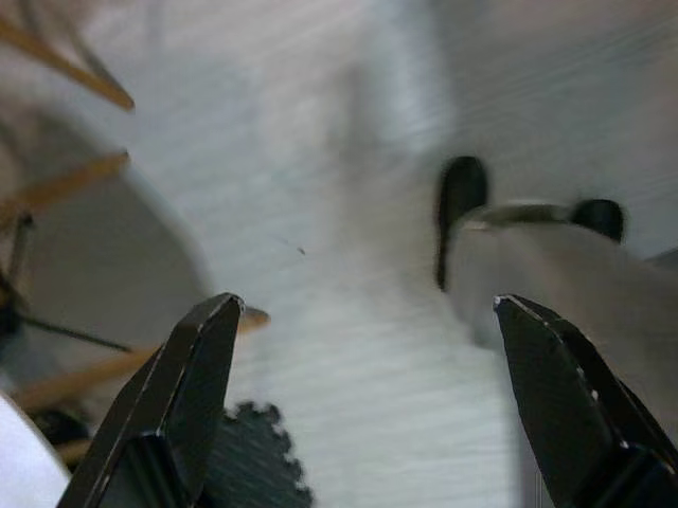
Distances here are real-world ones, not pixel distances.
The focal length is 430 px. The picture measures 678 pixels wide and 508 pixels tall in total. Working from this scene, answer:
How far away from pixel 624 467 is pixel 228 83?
2.267ft

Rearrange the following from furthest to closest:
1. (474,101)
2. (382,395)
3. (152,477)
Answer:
(382,395), (474,101), (152,477)

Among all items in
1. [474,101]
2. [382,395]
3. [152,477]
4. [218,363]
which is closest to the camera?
[152,477]

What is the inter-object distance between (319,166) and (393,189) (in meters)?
0.115

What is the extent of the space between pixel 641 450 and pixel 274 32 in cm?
67.4

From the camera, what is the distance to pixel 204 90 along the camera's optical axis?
66.7 centimetres

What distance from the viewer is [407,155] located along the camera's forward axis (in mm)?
602

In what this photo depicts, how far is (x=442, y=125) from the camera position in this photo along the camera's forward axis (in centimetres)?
58.6

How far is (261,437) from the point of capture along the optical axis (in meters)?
0.776

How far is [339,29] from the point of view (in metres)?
0.599

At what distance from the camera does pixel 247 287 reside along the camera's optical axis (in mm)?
705

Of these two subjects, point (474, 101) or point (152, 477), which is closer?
point (152, 477)

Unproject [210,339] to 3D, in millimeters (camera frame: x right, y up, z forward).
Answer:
(-27, -18, 87)

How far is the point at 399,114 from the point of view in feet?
1.956

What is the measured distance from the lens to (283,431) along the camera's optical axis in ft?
2.492

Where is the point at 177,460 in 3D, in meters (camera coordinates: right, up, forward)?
(-0.027, -0.035, 0.071)

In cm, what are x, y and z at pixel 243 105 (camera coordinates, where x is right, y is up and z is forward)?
(-15.0, 22.3, 65.3)

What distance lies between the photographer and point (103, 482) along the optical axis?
6.2cm

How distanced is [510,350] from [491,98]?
53.5 cm

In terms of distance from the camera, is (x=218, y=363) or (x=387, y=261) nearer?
(x=218, y=363)

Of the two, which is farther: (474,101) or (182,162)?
(182,162)

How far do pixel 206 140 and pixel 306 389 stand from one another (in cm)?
43.5

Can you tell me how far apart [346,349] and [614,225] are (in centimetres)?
41.1
